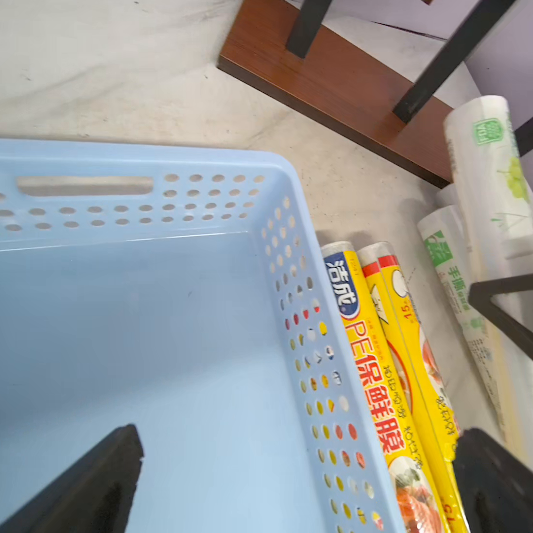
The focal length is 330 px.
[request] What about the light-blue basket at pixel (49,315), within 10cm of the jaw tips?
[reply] nope
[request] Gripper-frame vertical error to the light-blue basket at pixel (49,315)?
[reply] 3.6cm down
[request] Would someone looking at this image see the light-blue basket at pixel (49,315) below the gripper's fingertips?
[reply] nope
